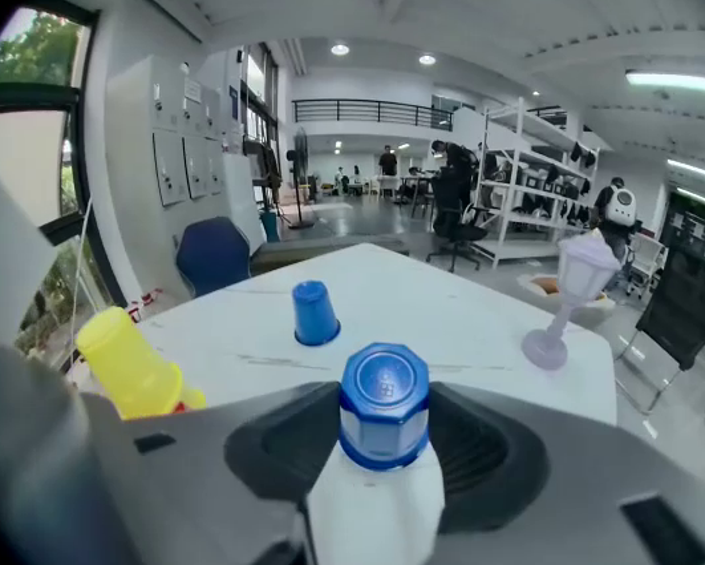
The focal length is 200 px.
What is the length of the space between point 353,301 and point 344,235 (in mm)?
2360

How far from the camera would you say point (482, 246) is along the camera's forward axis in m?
2.33

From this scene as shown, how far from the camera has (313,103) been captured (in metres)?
4.30

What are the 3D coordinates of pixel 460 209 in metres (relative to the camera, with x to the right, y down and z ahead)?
(1.260, -0.883, 2.093)

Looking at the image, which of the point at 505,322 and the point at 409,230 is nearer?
the point at 505,322

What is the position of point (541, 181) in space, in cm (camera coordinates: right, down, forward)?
(239.0, -134.5, 175.2)

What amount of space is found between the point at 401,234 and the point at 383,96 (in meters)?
4.57

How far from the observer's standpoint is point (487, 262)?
224.5cm

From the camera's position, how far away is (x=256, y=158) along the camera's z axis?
279.2 cm

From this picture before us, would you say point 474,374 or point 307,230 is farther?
point 307,230

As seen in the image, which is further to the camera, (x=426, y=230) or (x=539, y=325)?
(x=426, y=230)

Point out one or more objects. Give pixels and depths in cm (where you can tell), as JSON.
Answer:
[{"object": "blue cup", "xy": [385, 404], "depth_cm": 8.4}, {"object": "pale purple goblet", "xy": [571, 295]}]

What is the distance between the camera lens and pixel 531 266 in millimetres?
2094

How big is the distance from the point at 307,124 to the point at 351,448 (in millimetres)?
6313

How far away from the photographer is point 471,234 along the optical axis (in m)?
2.00

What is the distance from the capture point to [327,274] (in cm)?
48.6

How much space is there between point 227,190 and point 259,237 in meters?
0.78

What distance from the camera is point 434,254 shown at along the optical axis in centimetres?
241.4
